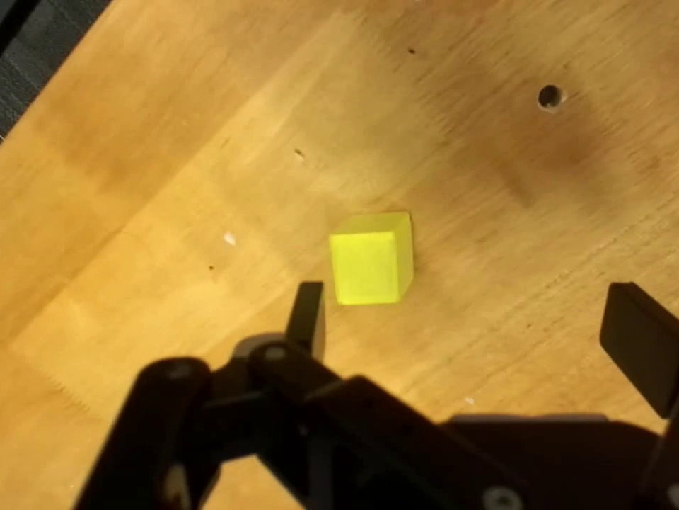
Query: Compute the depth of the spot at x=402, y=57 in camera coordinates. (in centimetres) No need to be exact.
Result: about 22 centimetres
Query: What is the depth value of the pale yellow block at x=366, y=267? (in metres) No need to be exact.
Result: about 0.22 metres
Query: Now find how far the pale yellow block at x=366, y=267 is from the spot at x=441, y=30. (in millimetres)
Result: about 101 millimetres
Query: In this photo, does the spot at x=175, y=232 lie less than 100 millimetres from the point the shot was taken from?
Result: no
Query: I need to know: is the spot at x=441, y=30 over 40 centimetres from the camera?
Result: no
